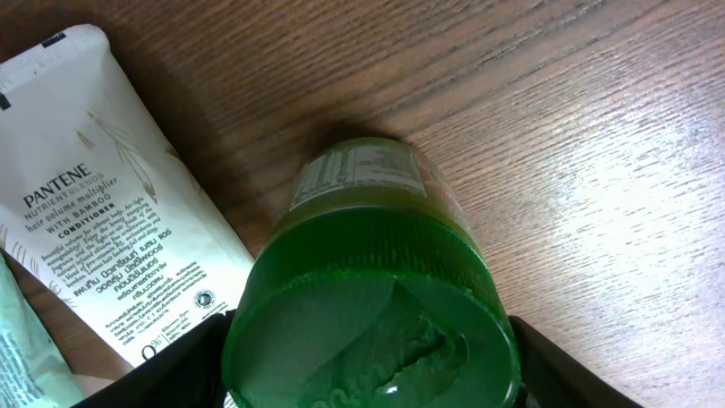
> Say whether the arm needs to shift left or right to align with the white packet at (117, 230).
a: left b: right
a
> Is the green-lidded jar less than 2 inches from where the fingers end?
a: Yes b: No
a
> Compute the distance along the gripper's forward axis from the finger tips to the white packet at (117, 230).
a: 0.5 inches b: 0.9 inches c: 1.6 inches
c
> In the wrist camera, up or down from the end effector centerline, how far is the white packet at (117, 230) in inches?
0.3 inches up
